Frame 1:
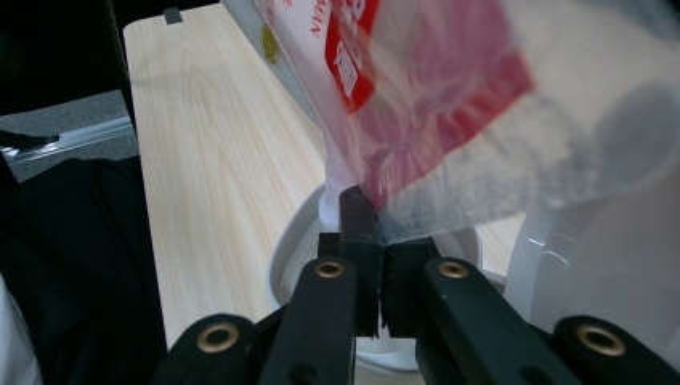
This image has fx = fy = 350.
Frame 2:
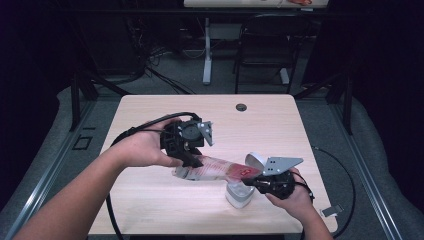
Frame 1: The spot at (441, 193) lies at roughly 77 millimeters from the camera.
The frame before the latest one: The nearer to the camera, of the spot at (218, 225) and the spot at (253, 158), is the spot at (218, 225).
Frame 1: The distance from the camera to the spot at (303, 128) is 329 millimeters.
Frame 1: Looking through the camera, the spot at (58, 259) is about 311 millimeters away.
